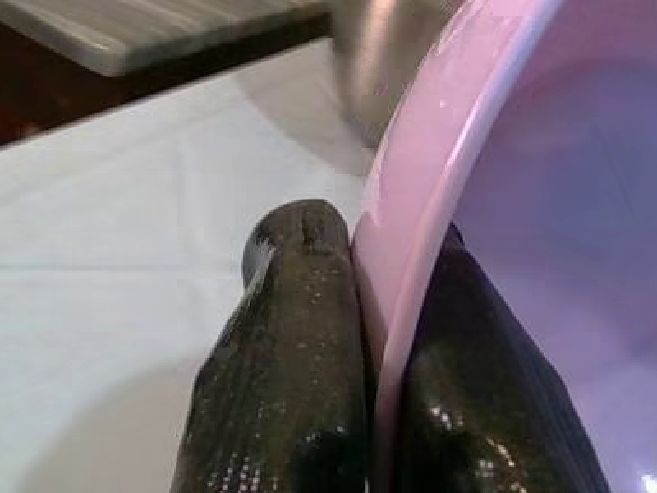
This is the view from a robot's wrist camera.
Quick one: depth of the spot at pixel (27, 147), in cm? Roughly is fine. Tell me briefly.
Roughly 25 centimeters from the viewpoint.

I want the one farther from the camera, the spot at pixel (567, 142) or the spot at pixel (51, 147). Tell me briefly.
the spot at pixel (51, 147)

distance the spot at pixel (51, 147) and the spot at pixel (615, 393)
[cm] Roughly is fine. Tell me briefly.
It's about 21 centimeters.

